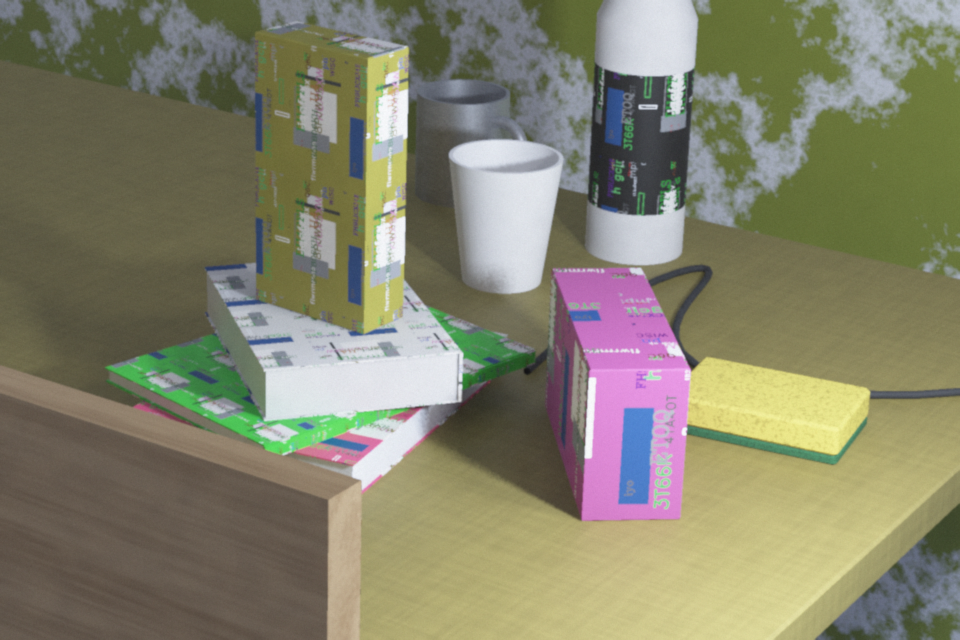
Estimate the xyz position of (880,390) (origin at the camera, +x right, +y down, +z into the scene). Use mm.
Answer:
(271, 48, 1551)

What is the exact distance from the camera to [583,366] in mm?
1340

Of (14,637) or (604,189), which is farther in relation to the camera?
(604,189)

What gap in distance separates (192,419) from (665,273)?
0.466 metres

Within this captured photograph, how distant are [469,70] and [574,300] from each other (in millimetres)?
970

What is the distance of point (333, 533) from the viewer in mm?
814

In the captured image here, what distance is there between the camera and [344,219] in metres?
1.415

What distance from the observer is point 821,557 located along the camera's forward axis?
131.9 centimetres

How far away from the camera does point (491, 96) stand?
6.267 feet

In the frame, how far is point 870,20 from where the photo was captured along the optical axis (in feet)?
6.880

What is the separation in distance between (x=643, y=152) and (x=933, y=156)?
472 millimetres

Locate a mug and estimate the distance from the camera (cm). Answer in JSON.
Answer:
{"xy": [454, 125], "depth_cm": 185.3}

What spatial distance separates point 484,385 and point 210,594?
69.2cm

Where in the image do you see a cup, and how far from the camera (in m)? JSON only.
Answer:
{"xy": [504, 211], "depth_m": 1.666}

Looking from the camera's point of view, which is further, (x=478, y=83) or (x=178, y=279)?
(x=478, y=83)

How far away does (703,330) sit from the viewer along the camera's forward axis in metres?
1.643

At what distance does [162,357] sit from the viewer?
1.476 metres

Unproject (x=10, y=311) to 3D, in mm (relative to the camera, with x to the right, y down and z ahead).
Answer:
(-334, -6, 1634)

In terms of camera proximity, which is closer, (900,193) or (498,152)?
(498,152)
